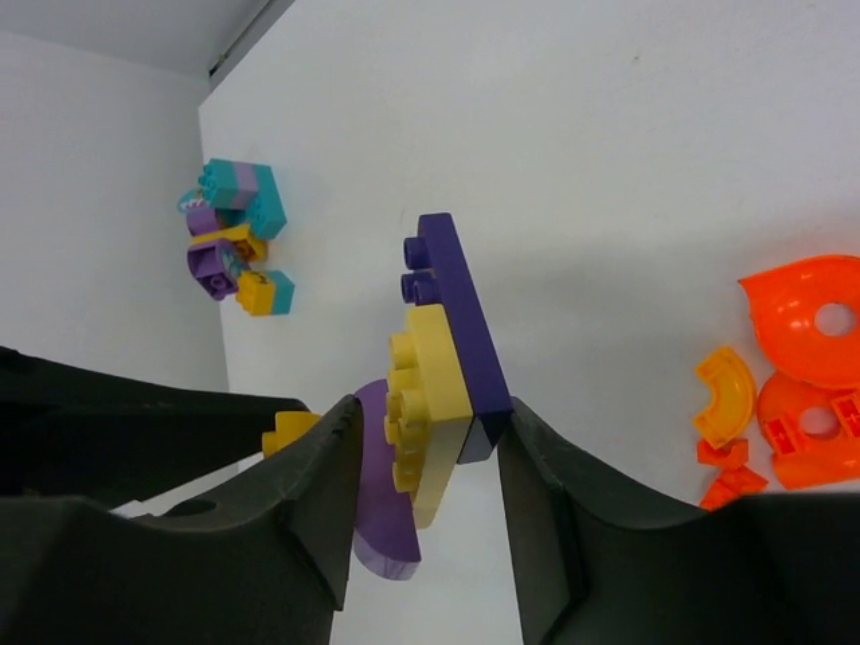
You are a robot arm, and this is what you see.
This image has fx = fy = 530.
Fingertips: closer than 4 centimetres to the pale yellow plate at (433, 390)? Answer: yes
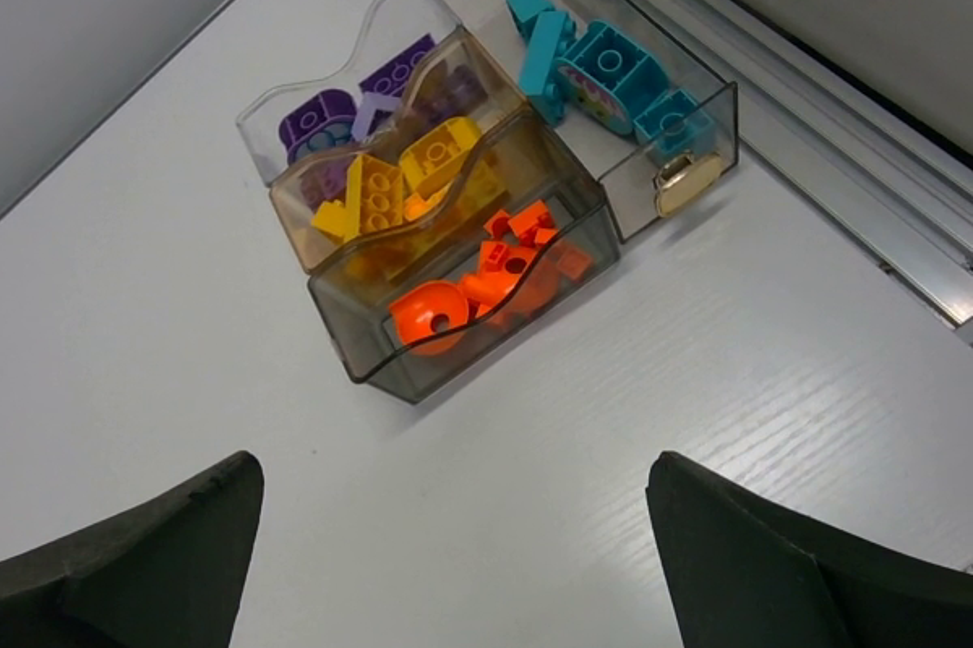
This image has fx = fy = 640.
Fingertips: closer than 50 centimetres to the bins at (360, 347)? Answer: yes
